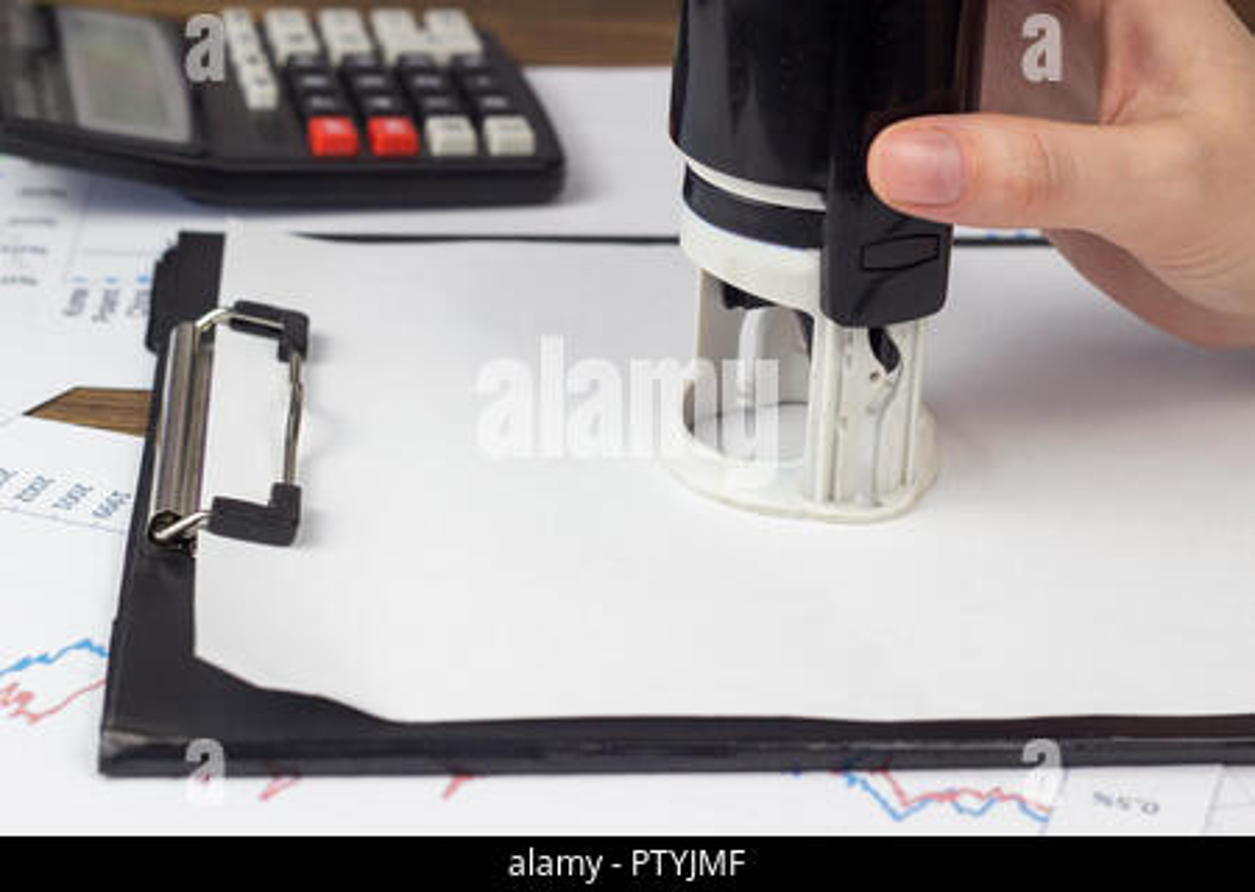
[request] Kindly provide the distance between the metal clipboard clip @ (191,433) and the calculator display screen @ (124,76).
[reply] 0.204 m
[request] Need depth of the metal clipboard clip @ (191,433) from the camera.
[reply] 0.552 m
